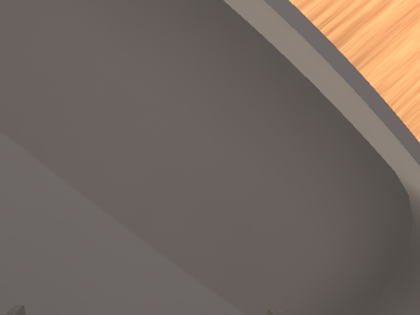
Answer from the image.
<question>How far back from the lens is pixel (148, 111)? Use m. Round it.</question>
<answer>about 0.14m</answer>
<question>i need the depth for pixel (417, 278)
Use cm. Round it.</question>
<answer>about 16cm</answer>
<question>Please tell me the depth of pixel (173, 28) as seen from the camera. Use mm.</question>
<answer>about 136mm</answer>
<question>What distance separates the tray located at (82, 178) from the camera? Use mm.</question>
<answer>about 147mm</answer>
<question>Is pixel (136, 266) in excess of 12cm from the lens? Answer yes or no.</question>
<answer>yes</answer>
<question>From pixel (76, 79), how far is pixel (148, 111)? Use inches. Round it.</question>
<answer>about 1in</answer>
